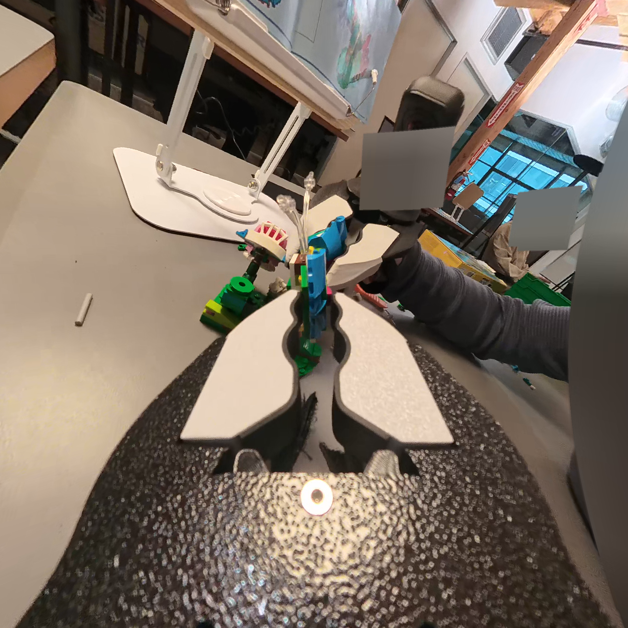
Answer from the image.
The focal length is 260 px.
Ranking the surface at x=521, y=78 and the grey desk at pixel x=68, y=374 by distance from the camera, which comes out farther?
The surface at x=521, y=78
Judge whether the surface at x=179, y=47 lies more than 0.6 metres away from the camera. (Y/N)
Y
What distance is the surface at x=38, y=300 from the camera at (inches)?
About 5.7 inches
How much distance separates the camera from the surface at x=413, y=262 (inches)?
About 12.0 inches
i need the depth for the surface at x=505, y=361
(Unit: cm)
About 39.7 centimetres
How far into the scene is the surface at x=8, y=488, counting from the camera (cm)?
About 9.5 centimetres
